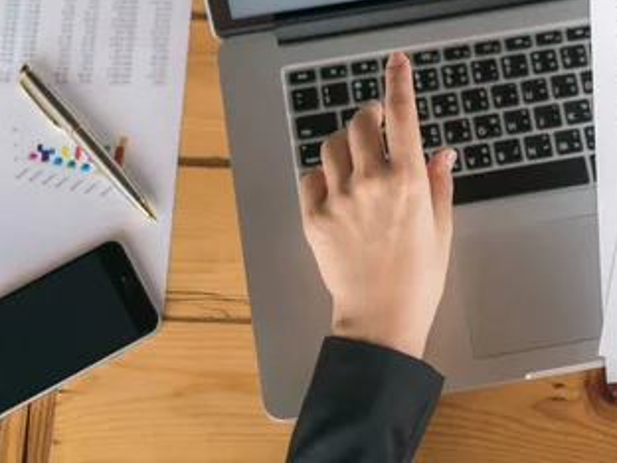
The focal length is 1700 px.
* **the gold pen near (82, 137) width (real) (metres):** 0.010
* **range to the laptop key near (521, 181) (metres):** 0.985
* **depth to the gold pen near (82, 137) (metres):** 0.980
